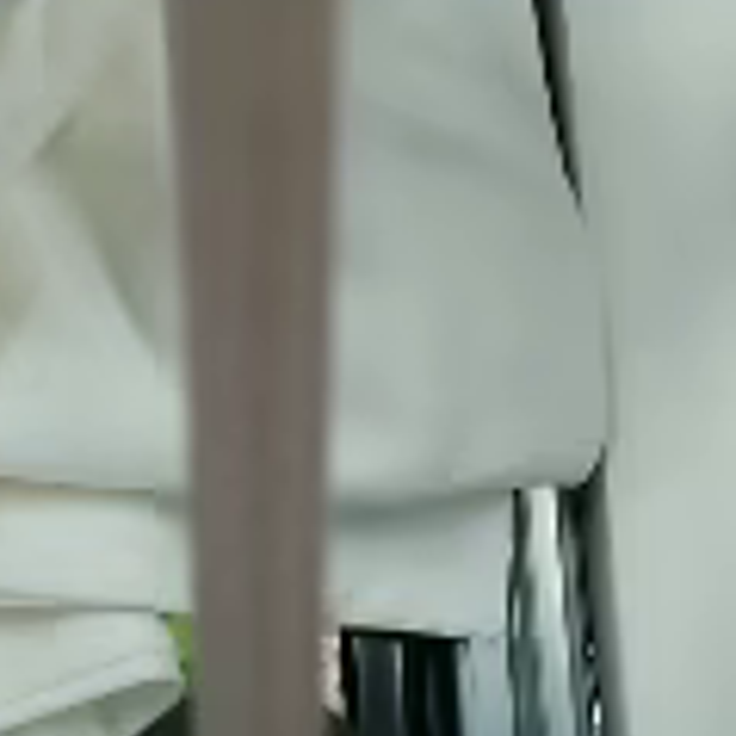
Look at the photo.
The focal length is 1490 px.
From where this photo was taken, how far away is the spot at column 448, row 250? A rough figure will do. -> 39 cm.
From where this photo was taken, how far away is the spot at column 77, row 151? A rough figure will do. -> 38 cm.
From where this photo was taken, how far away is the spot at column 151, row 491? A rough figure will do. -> 36 cm.
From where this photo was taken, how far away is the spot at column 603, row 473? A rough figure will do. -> 41 cm.
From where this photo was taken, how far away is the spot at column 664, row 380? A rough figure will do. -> 42 cm.
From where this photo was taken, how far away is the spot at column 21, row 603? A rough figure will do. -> 34 cm.
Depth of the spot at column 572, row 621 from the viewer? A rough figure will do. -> 39 cm.
